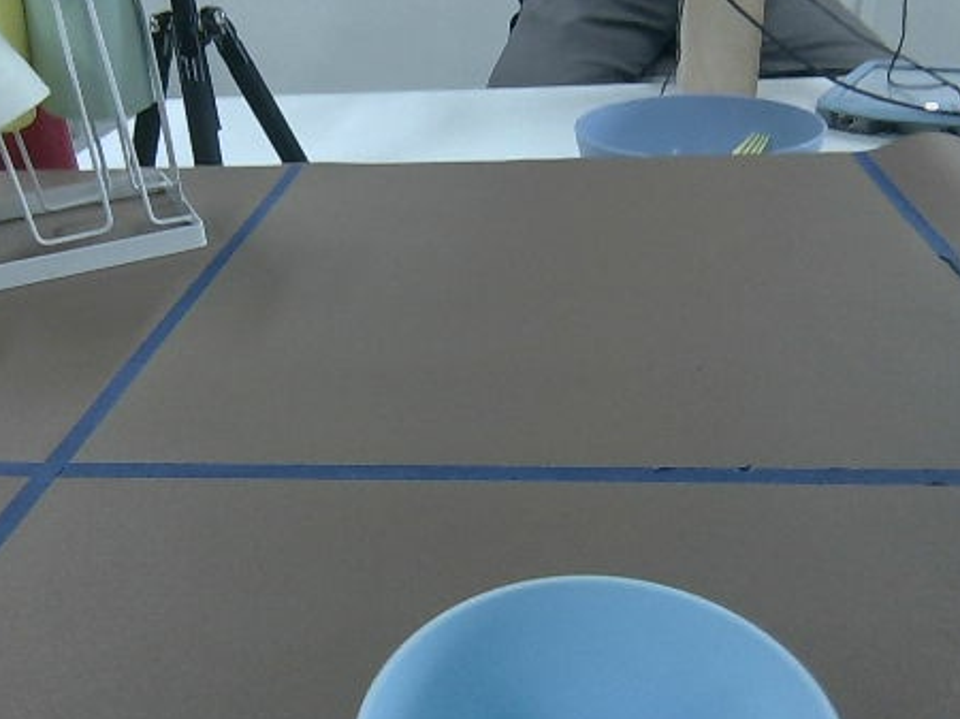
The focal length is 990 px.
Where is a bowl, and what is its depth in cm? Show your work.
Position in the image: (688, 122)
Endpoints: (576, 128), (821, 121)
Size in the image = sqrt((821 - 576)^2 + (128 - 121)^2) = 245 px
Actual size: about 19.7 cm
Distance = focal length * actual size / size in the image = 990 * 19.7 / 245 = 79.6 cm
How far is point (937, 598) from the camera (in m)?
0.299
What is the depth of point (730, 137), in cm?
86.2
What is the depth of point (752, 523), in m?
0.334
